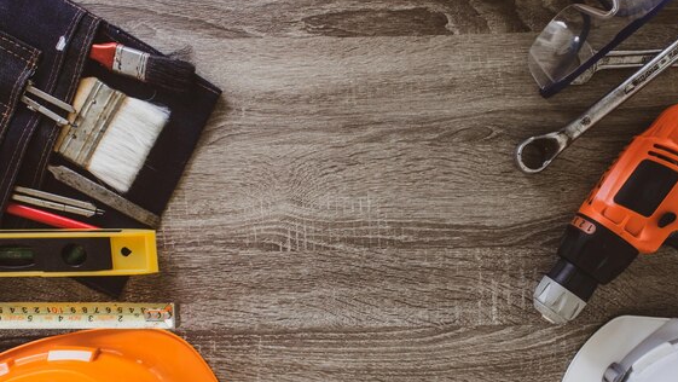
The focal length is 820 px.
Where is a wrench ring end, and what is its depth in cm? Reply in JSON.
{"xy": [540, 151], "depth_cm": 67.5}
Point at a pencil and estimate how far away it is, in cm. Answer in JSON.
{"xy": [46, 218], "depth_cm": 65.3}
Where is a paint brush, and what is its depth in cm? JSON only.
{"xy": [110, 133], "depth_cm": 66.0}
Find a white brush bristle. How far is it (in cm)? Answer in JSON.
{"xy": [127, 143], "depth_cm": 66.1}
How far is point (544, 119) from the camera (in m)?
0.673
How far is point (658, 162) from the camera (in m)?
0.622
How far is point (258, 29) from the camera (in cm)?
67.0
